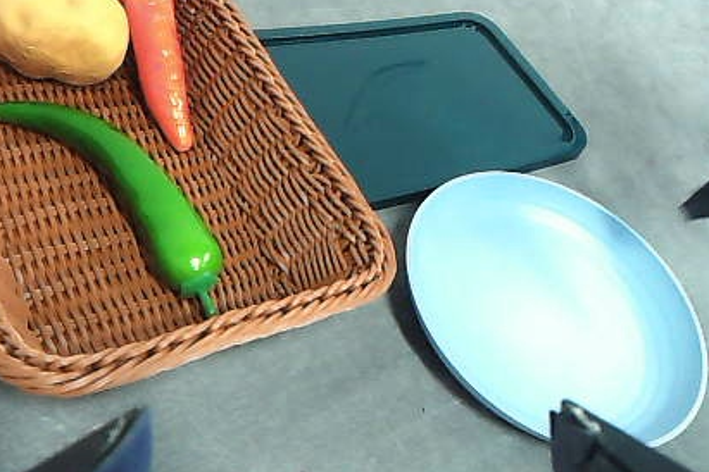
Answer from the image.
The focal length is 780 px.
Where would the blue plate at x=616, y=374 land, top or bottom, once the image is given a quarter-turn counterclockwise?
Top

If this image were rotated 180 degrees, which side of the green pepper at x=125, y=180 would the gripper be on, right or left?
Left

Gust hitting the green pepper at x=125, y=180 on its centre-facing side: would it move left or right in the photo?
Left

